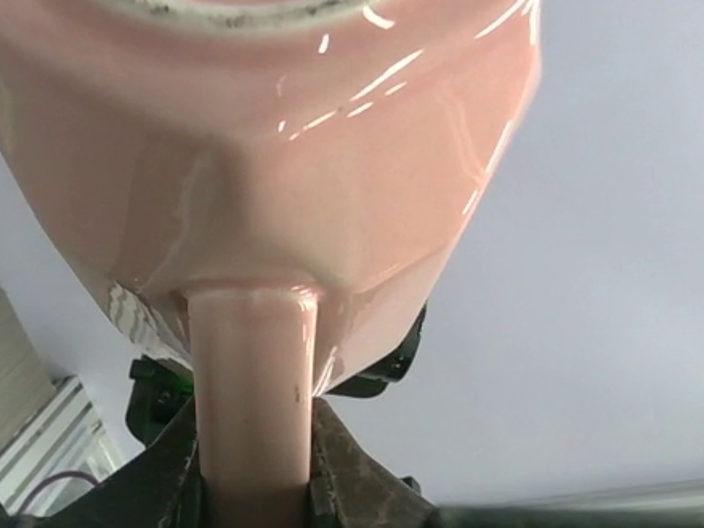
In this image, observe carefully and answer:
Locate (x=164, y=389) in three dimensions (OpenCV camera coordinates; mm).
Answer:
(-89, 59, 318)

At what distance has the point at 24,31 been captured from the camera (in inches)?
2.98

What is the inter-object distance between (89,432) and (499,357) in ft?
1.72

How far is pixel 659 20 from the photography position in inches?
25.65

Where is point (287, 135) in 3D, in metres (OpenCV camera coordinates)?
(-0.008, -0.014, 0.080)

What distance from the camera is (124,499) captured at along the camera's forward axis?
79mm

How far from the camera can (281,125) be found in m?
0.08

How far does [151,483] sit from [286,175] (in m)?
0.04

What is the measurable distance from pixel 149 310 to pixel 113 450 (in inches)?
34.97

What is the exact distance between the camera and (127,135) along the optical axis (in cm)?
7.9

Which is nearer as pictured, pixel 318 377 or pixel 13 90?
pixel 13 90

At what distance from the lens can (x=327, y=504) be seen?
0.08m

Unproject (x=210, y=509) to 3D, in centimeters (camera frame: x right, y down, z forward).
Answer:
(-2.0, 3.5, 9.5)

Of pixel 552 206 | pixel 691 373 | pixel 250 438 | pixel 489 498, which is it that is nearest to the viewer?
pixel 250 438

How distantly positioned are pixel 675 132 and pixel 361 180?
0.68m

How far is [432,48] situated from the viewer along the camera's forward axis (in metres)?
0.08

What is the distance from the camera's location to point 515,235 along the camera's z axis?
731mm

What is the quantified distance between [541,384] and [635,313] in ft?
0.40

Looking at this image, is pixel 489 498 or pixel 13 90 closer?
pixel 13 90

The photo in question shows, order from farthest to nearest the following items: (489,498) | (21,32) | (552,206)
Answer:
(489,498) → (552,206) → (21,32)

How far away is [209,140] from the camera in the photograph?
7.8 centimetres

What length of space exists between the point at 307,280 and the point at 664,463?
838mm

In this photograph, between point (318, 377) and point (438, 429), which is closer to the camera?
point (318, 377)
